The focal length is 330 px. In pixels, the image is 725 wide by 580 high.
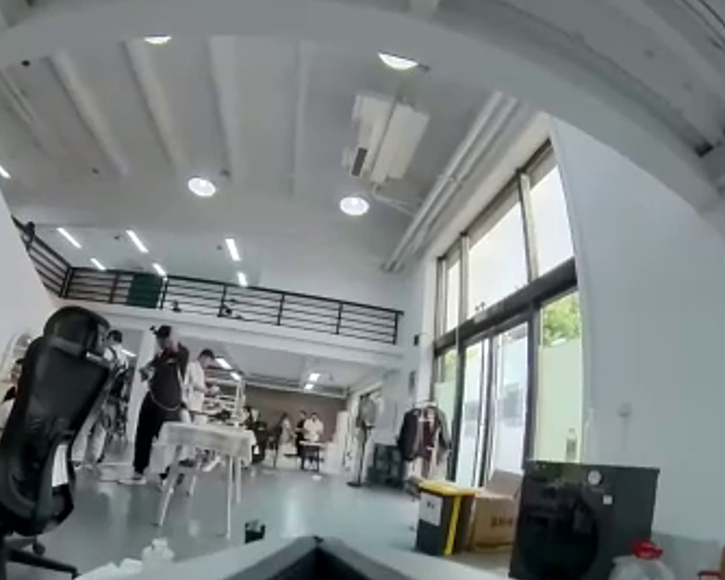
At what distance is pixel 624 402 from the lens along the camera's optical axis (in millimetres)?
1899

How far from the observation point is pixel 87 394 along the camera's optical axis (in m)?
1.03

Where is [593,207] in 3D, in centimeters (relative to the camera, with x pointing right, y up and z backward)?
(196.5, 78.9, -264.9)

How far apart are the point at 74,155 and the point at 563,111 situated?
309.00 inches

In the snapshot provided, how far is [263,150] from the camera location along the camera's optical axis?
19.998 feet

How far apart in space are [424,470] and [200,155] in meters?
7.08

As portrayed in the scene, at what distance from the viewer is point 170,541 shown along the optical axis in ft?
4.52

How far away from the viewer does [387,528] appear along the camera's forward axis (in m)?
2.45

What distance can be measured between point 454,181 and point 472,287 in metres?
1.63

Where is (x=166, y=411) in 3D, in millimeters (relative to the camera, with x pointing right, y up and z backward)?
(-1824, -1056, -2558)

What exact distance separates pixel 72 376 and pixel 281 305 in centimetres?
567.2

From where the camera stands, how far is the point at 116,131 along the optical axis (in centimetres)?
512.6

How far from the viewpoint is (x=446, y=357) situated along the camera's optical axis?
5427mm

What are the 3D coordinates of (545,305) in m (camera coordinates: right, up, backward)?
(1.998, -0.090, -3.448)

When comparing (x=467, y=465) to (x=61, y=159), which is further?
(x=61, y=159)

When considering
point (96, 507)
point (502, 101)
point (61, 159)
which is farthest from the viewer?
point (61, 159)

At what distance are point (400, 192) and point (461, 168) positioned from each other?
162.0 centimetres

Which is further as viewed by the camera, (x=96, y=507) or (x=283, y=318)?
(x=283, y=318)

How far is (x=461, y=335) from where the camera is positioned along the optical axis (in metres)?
4.89

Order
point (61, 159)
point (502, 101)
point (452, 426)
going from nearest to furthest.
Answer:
point (502, 101), point (452, 426), point (61, 159)

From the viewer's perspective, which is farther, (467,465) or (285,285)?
(285,285)

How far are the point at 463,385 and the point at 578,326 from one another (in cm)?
209.5

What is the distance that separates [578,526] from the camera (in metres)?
1.16
